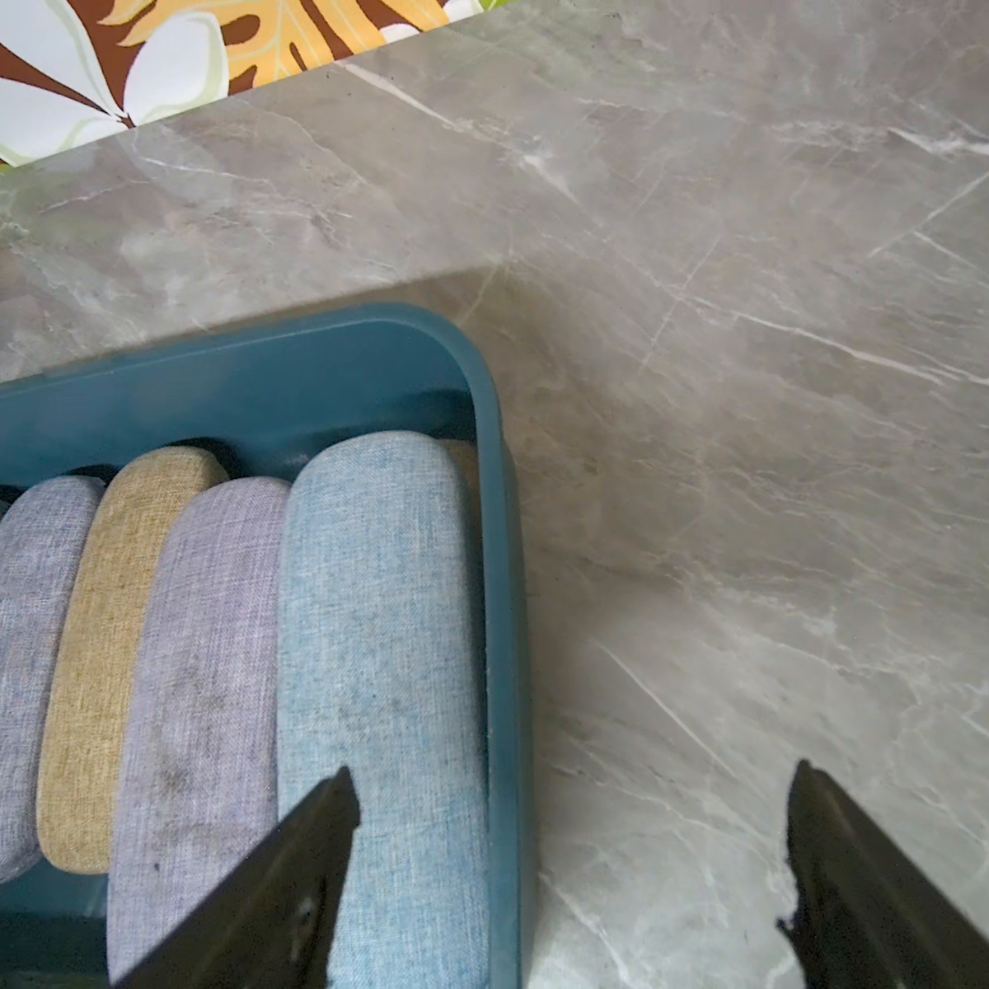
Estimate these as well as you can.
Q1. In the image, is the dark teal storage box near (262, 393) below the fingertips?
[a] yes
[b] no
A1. b

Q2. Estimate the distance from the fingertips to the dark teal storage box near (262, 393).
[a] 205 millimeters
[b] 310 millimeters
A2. a

